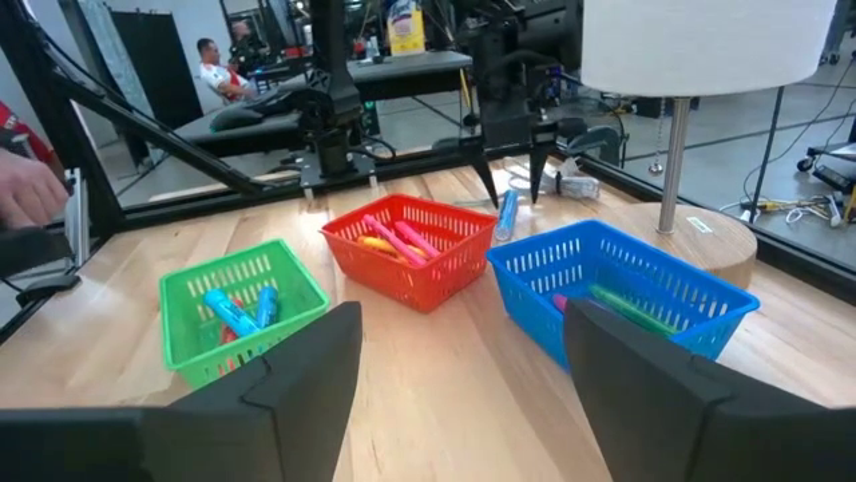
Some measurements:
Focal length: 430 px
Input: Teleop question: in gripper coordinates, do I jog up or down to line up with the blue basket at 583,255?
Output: down
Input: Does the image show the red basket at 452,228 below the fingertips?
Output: no
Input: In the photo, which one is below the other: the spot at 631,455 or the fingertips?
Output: the spot at 631,455
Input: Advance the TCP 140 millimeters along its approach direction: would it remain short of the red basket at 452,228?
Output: yes
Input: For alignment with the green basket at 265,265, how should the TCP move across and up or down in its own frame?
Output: 168 millimeters left and 115 millimeters down
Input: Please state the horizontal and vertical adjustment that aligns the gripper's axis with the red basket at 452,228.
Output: 19 millimeters right and 89 millimeters down
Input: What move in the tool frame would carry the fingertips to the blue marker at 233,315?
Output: 168 millimeters left, 125 millimeters down and 217 millimeters forward
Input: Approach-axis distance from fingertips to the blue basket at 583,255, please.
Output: 264 millimeters
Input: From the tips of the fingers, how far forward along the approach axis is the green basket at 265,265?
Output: 298 millimeters
